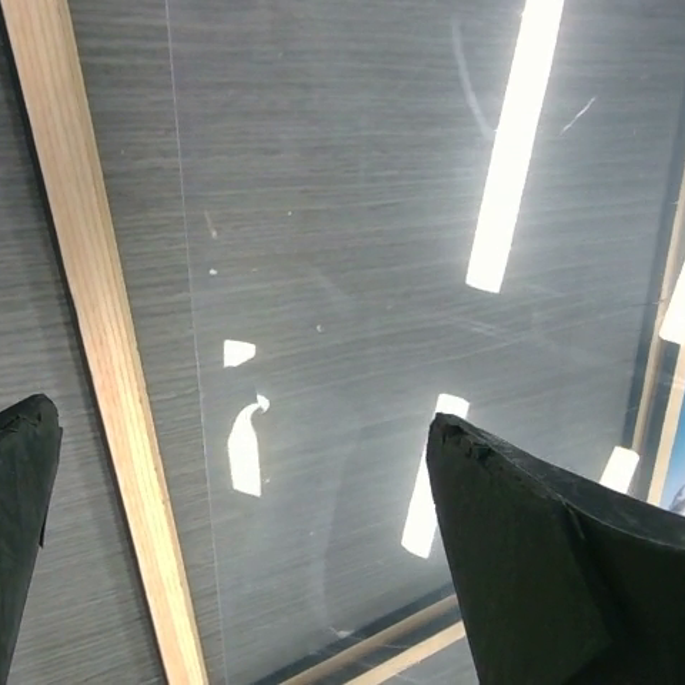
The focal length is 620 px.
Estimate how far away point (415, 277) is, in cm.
27.5
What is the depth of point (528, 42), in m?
0.257
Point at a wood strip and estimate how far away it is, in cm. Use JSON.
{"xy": [46, 63], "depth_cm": 18.1}
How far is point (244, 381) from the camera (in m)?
0.255
